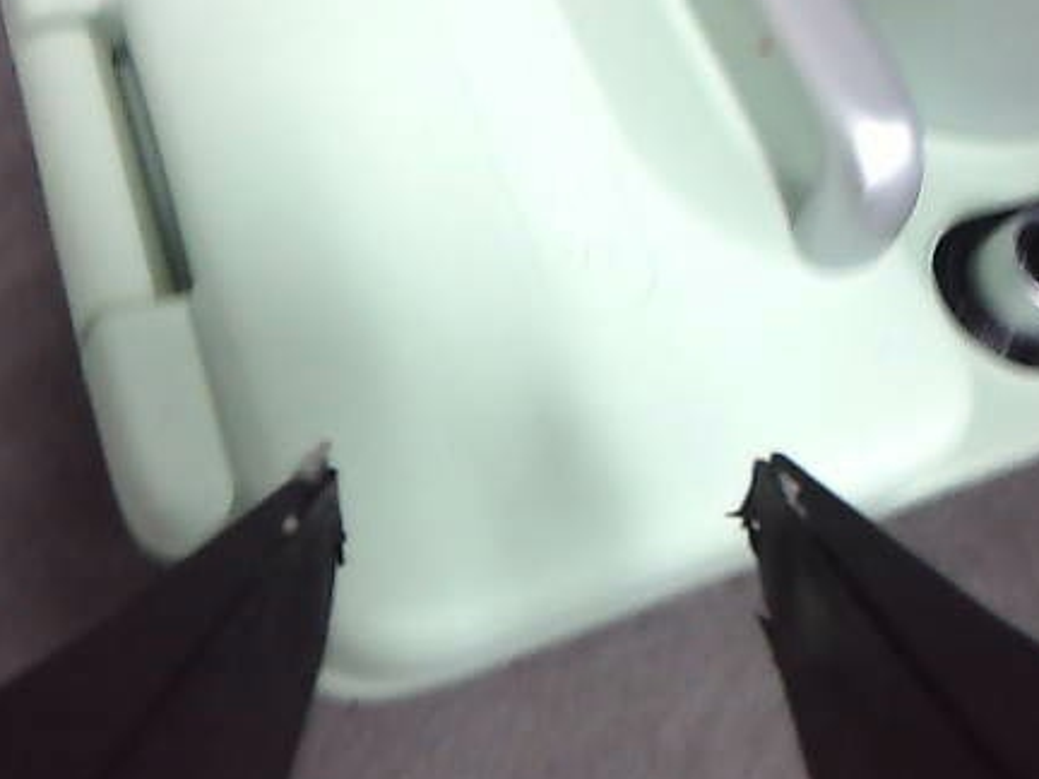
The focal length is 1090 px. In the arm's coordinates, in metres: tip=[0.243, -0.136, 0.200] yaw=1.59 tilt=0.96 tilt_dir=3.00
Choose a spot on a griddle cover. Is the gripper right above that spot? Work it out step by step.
Griddle cover: at (414, 135)
Where the gripper would land: (446, 634)
Gap right in the image ≈ -0.014 m
Gap up in the image ≈ 0.108 m
Image right, in the arm's axes = (cos(yaw), sin(yaw)) = (cos(1.59), sin(1.59)) = (-0.019, 1.000)
Image up, in the arm's axes = (-sin(yaw), cos(yaw)) = (-1.000, -0.019)
Move = gap right * image right + gap up * image up = -0.014 * (-0.019, 1.000) + 0.108 * (-1.000, -0.019) = (-0.108, -0.016) m
New position = tip + move = (0.243, -0.136) + (-0.108, -0.016) = (0.135, -0.152) m
Length of the move = sqrt((-0.108)^2 + (-0.016)^2) = 0.109 m
Lined up (within 0.02 m)? 0.109 >= 0.02, so no
